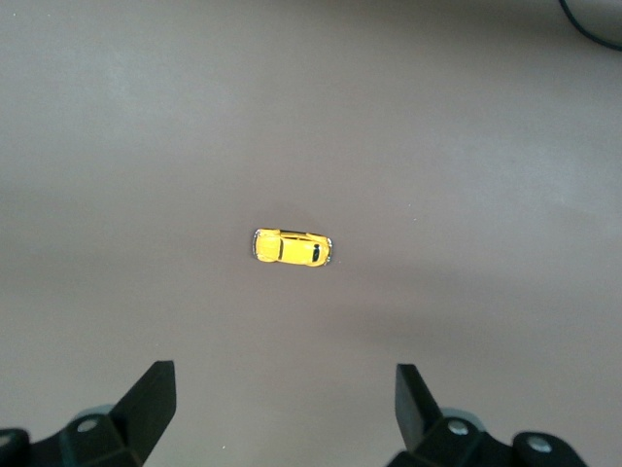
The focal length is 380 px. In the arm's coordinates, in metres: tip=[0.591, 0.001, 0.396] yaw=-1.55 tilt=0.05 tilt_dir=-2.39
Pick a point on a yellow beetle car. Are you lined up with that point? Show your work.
Yellow beetle car: pixel (290, 247)
Going straight down, the gripper lands at: (294, 236)
Error right in the image ≈ -0.006 m
Error up in the image ≈ -0.014 m
Image right, in the arm's axes = (cos(yaw), sin(yaw)) = (cos(-1.55), sin(-1.55)) = (0.021, -1.000)
Image up, in the arm's axes = (-sin(yaw), cos(yaw)) = (1.000, 0.021)
Move = error right · image right + error up · image up = -0.006 · (0.021, -1.000) + (-0.014) · (1.000, 0.021) = (-0.014, 0.006) m
Target = tip + move = (0.591, 0.001) + (-0.014, 0.006) = (0.577, 0.007) m
Length of the move = √((-0.014)² + 0.006²) = 0.015 m
Lined up (within 0.02 m)? 0.015 < 0.02, so yes
